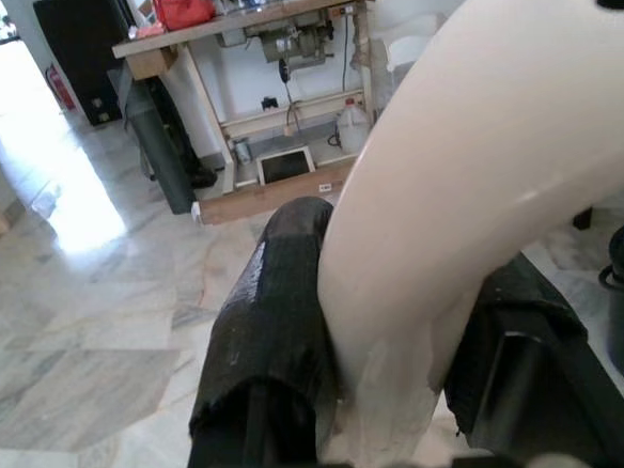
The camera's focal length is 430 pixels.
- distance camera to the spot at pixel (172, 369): 1.20 metres.
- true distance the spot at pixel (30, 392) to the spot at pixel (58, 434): 0.22 metres.
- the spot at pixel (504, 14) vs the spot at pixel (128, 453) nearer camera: The spot at pixel (504, 14).
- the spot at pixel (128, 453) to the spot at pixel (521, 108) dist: 1.19 metres.
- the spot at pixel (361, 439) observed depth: 0.08 metres.
